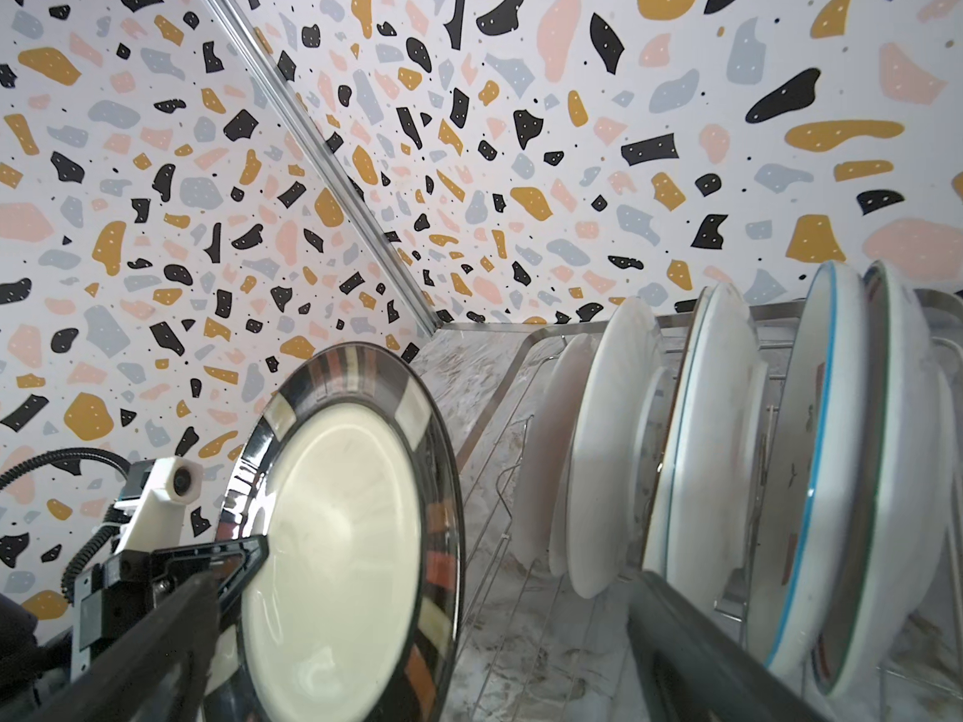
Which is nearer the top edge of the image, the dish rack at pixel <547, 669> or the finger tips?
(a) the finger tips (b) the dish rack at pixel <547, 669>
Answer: a
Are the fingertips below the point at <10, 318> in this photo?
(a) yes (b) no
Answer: a
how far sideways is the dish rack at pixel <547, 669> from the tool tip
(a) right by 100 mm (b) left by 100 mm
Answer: a
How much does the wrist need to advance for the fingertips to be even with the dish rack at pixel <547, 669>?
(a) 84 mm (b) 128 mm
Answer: b
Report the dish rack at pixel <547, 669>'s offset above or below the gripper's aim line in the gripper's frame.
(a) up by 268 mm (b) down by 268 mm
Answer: b
